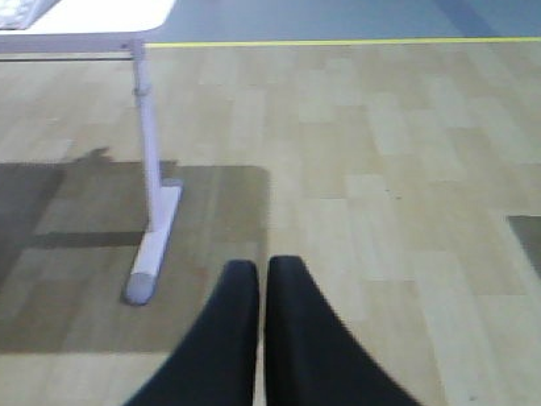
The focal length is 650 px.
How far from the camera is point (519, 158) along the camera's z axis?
2.009 m

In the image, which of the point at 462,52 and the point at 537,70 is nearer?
the point at 537,70

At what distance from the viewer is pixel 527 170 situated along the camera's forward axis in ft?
6.383

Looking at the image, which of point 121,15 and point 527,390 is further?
point 527,390

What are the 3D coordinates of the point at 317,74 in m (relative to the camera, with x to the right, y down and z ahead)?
(0.195, -0.523, 2.620)

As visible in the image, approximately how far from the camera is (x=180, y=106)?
2.388 metres

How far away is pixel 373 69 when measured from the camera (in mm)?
2667

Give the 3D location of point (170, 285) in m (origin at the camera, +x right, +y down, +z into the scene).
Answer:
(-0.232, 0.190, 1.541)

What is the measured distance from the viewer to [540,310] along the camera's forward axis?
1.460 metres

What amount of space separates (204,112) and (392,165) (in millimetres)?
734

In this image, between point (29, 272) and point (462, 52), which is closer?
point (29, 272)

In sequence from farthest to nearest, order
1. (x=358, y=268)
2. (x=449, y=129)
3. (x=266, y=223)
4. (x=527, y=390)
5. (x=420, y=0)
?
(x=420, y=0)
(x=449, y=129)
(x=266, y=223)
(x=358, y=268)
(x=527, y=390)

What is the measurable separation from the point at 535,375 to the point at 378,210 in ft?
1.995

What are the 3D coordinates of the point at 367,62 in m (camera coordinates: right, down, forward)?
(0.415, -0.594, 2.727)

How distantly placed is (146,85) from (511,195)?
105.5 centimetres

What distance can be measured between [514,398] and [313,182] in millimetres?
840

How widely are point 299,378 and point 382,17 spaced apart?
3.364 m

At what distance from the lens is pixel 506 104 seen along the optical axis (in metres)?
2.349

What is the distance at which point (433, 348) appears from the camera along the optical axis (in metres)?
1.374

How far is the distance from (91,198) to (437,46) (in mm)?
1760

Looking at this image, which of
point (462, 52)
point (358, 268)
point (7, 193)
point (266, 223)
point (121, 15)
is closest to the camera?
point (121, 15)

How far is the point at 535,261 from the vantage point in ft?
5.232

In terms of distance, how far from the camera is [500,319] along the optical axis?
1440 millimetres
